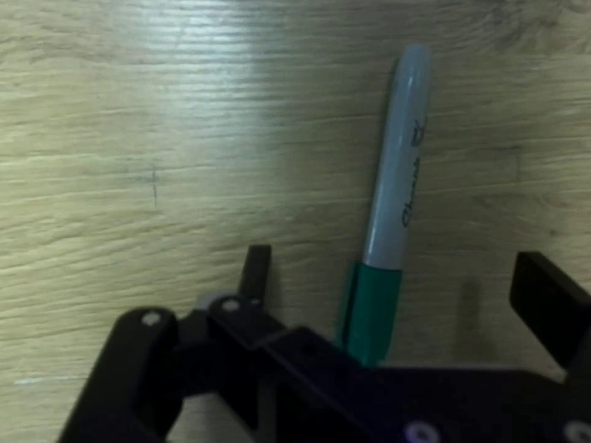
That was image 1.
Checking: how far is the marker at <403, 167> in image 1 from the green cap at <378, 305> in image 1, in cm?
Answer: 5.6
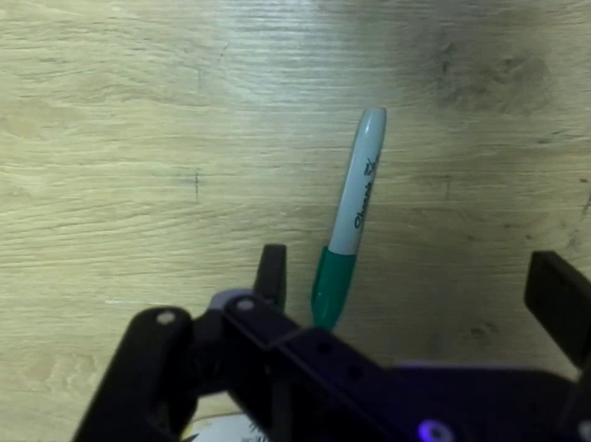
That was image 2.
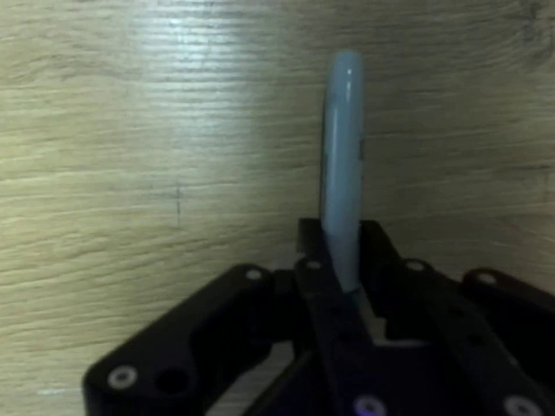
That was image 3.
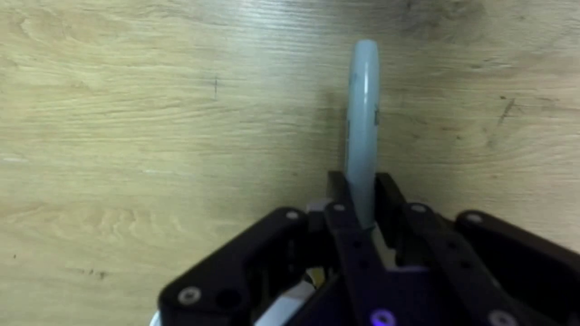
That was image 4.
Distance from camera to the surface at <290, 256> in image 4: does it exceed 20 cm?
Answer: nope
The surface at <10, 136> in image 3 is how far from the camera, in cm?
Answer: 16.6
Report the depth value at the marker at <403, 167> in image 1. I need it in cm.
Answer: 17.7
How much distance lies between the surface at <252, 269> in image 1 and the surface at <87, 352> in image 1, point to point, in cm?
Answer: 9.8
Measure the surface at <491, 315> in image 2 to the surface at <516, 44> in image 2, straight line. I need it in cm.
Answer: 16.4
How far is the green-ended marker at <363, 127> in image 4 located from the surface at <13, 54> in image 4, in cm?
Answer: 28.9
